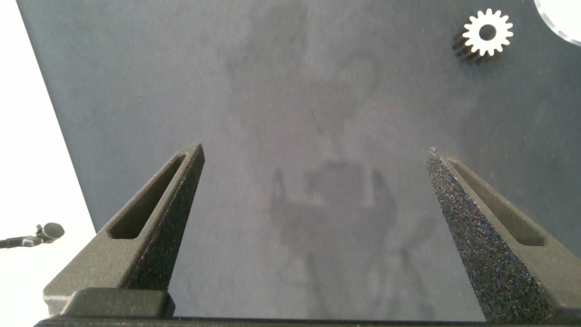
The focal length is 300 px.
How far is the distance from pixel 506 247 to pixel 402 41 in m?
0.271

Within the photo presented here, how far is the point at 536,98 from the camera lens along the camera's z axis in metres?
0.283

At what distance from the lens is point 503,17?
262mm

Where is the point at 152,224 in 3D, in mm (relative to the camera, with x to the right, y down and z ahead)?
(-37, 17, 80)

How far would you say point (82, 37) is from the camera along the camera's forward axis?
0.342 m

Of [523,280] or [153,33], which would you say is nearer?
[523,280]

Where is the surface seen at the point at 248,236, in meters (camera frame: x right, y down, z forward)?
(-0.047, 0.081, 0.327)

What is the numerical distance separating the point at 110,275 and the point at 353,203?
10.58 inches

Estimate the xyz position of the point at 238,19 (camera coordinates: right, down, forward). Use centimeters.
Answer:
(-5.7, -15.6, 31.9)

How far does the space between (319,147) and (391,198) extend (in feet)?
0.303

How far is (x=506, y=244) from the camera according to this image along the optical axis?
0.251 feet

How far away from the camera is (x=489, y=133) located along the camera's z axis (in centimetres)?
29.0

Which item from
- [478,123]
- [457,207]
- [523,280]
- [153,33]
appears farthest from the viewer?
[153,33]

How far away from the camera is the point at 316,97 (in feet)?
1.025

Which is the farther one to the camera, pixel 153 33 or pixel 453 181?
pixel 153 33

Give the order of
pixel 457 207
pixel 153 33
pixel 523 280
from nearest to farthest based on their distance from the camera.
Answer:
pixel 523 280, pixel 457 207, pixel 153 33

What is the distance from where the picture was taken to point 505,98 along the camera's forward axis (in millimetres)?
287

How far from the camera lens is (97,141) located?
1.130ft

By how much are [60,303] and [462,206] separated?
0.370ft

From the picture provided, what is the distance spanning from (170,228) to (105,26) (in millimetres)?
353

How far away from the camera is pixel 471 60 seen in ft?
0.948

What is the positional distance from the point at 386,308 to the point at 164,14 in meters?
0.403

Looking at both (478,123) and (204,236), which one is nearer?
(478,123)
